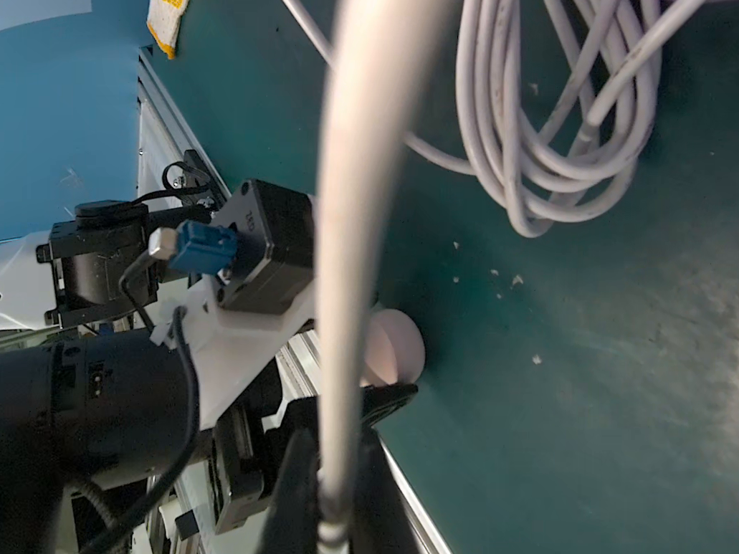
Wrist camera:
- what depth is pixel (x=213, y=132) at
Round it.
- 0.43 m
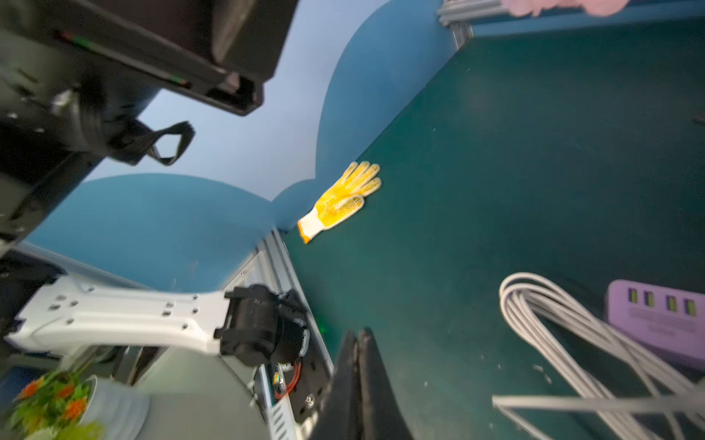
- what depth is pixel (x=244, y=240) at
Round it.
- 0.66 m
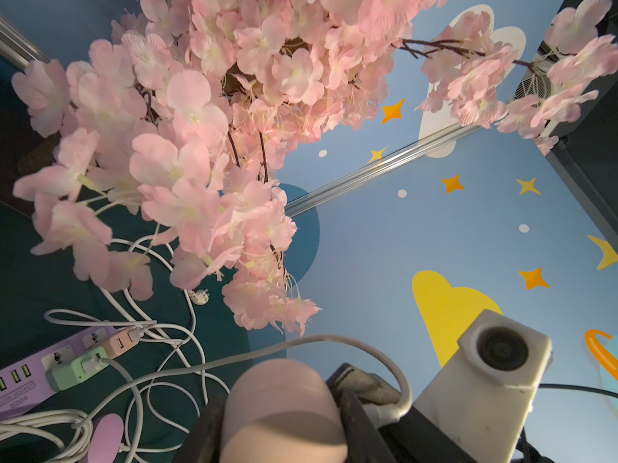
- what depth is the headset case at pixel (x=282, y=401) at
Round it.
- 0.07 m
